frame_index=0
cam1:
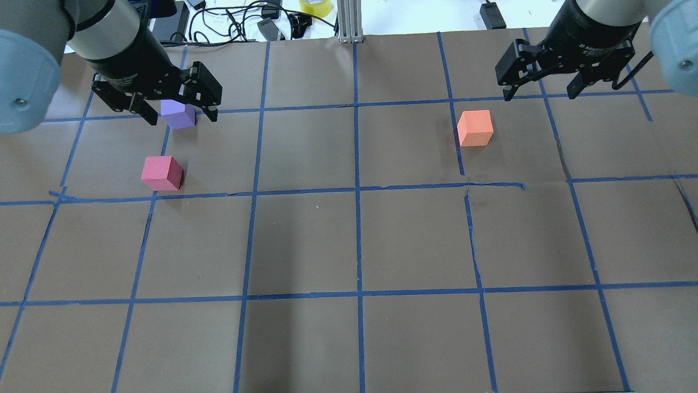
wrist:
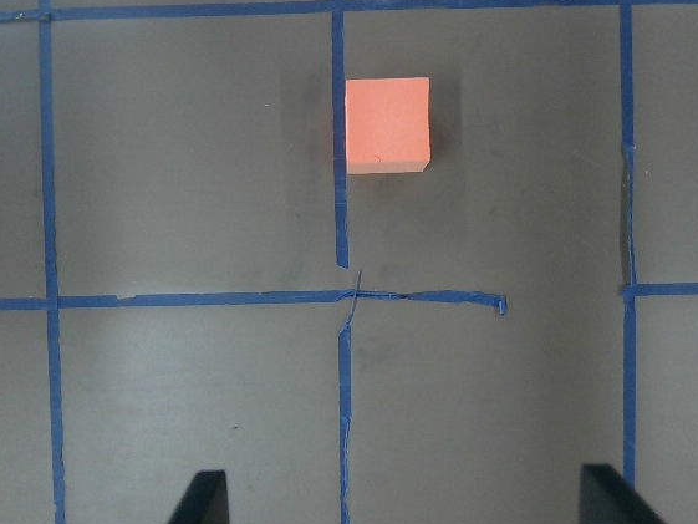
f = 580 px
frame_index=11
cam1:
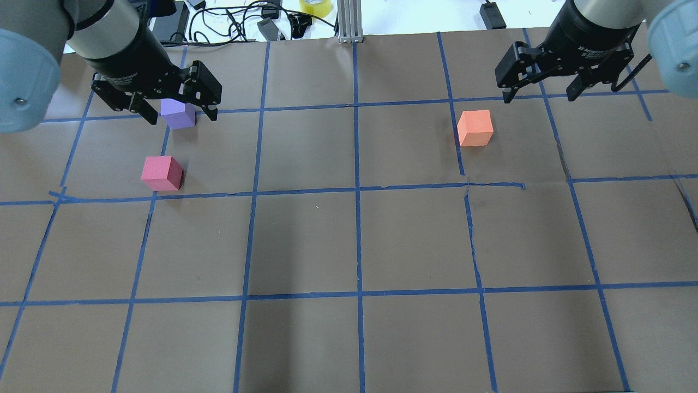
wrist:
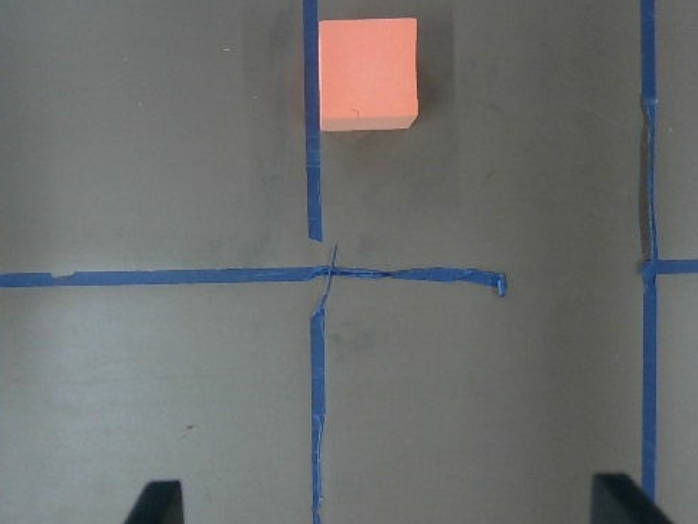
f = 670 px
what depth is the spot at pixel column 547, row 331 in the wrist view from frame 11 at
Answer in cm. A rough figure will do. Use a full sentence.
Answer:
Relative to the camera, the spot at pixel column 547, row 331 in the wrist view from frame 11 sits at a depth of 48 centimetres.
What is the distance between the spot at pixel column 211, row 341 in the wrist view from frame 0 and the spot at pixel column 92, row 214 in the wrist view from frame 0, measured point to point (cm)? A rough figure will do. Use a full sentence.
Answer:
The 3D distance between the spot at pixel column 211, row 341 in the wrist view from frame 0 and the spot at pixel column 92, row 214 in the wrist view from frame 0 comes to 14 centimetres.
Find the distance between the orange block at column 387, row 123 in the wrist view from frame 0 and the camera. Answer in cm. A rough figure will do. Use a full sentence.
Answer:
The distance between the lens and the orange block at column 387, row 123 in the wrist view from frame 0 is 42 centimetres.
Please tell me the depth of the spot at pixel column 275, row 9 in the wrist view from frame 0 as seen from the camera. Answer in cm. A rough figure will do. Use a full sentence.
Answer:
The image puts the spot at pixel column 275, row 9 in the wrist view from frame 0 at a depth of 48 centimetres.
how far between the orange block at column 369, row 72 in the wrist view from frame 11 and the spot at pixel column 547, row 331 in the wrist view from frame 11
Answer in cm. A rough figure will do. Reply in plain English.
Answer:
Straight-line distance, the orange block at column 369, row 72 in the wrist view from frame 11 to the spot at pixel column 547, row 331 in the wrist view from frame 11: 22 centimetres.
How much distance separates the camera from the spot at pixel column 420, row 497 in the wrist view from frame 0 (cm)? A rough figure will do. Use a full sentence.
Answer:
The camera is separated from the spot at pixel column 420, row 497 in the wrist view from frame 0 by 48 centimetres.
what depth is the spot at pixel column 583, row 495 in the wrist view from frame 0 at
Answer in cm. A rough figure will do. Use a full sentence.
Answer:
Measured from the camera, the spot at pixel column 583, row 495 in the wrist view from frame 0 is 14 centimetres away.
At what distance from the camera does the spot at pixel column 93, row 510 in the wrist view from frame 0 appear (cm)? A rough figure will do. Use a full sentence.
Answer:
The camera is separated from the spot at pixel column 93, row 510 in the wrist view from frame 0 by 49 centimetres.
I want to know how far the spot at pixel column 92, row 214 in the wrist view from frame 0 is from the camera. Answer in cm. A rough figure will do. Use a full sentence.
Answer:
The spot at pixel column 92, row 214 in the wrist view from frame 0 appears at a camera distance of 49 centimetres.
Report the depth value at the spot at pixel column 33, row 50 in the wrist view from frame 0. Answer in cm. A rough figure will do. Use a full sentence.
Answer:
The spot at pixel column 33, row 50 in the wrist view from frame 0 is at a depth of 48 centimetres.
